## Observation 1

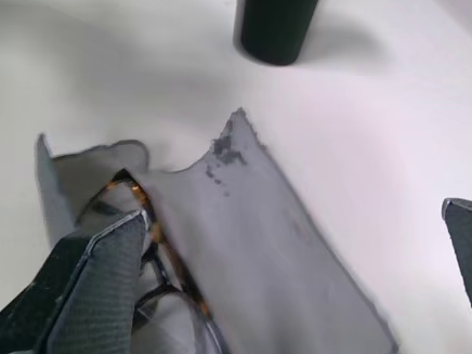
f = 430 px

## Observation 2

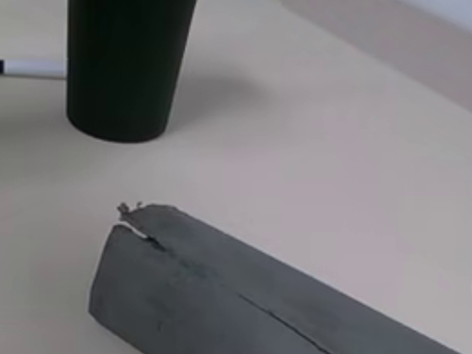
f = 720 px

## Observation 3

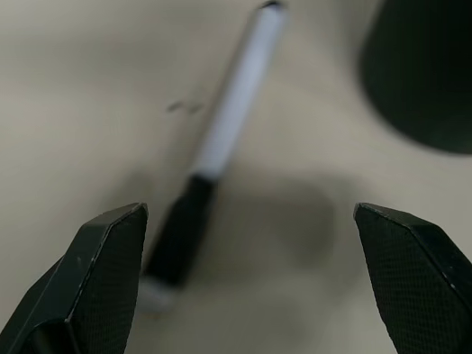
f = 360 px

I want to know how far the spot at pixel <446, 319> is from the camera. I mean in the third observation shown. 0.064 m
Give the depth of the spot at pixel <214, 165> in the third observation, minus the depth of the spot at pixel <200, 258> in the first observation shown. -0.101 m
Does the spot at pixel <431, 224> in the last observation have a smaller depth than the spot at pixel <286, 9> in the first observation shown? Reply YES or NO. YES
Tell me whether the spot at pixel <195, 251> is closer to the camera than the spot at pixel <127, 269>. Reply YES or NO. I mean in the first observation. NO
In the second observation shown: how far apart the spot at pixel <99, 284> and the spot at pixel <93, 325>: 0.017 m
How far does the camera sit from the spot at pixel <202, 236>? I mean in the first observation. 0.220 m
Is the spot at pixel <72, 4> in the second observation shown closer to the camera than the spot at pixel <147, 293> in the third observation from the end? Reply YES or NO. NO
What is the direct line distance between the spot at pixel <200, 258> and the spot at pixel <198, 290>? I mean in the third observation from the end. 0.018 m
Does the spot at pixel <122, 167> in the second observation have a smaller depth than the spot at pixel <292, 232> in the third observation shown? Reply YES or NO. NO
